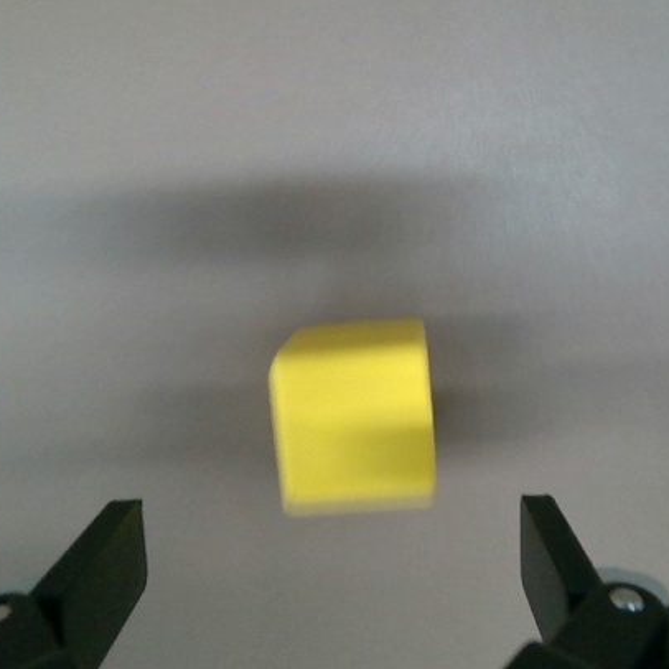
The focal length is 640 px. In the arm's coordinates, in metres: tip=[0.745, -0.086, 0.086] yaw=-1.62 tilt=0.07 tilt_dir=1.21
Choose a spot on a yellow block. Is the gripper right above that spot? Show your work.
Yellow block: at (350, 381)
Spot straight below the gripper: (348, 450)
Offset right in the picture ≈ 0.001 m
Offset up in the picture ≈ 0.022 m
Picture right, in the arm's axes = (cos(yaw), sin(yaw)) = (cos(-1.62), sin(-1.62)) = (-0.049, -0.999)
Picture up, in the arm's axes = (-sin(yaw), cos(yaw)) = (0.999, -0.049)
Move = offset right × picture right + offset up × picture up = 0.001 × (-0.049, -0.999) + 0.022 × (0.999, -0.049) = (0.022, -0.002) m
Target = tip + move = (0.745, -0.086) + (0.022, -0.002) = (0.767, -0.088) m
Length of the move = √(0.022² + (-0.002)²) = 0.022 m
Lined up (within 0.02 m)? 0.022 ≥ 0.02, so no
